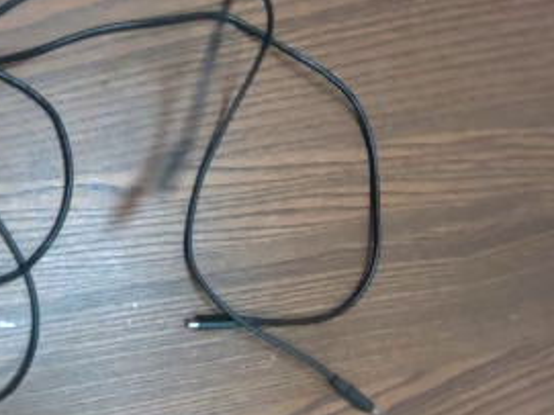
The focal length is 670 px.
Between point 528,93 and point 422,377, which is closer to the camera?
point 422,377

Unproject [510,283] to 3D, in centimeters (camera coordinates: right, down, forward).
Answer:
(16.7, 5.7, 53.4)

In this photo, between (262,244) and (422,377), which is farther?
(422,377)

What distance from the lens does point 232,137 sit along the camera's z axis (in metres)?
0.453

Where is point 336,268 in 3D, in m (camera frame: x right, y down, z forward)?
(0.038, 0.042, 0.470)

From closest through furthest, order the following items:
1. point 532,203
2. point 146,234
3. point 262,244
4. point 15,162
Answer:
point 15,162, point 146,234, point 262,244, point 532,203

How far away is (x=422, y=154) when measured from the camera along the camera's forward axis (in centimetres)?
52.1

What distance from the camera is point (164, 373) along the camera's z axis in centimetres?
40.2

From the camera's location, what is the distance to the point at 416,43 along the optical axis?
53.9 cm

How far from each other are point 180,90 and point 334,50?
12.5cm

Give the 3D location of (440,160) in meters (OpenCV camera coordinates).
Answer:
(0.116, -0.034, 0.528)

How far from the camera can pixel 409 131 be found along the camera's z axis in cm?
52.0

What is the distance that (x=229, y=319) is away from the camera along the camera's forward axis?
425 millimetres

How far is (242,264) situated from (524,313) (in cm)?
22.6

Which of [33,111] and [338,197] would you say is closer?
[33,111]

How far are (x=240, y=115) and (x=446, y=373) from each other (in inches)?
9.06

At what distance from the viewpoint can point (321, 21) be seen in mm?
504

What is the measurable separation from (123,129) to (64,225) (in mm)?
74

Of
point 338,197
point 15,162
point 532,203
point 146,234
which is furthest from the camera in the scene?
point 532,203

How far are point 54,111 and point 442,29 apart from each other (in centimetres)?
31.2

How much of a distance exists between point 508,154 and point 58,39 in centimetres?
34.9

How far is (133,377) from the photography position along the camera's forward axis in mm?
392

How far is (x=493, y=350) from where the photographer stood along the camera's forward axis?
515 mm
